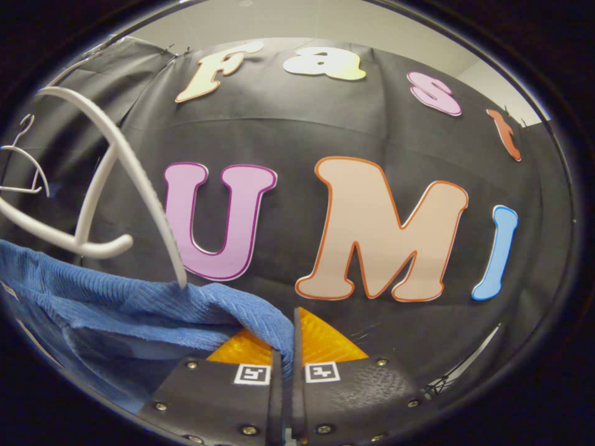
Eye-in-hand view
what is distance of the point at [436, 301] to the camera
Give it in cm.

35.7 cm

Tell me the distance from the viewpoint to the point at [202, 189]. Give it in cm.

40.9 cm

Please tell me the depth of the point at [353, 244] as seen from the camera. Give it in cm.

35.6 cm

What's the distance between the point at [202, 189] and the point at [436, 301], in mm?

634 mm

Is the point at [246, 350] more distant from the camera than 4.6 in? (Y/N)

N

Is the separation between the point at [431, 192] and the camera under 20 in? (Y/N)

Y

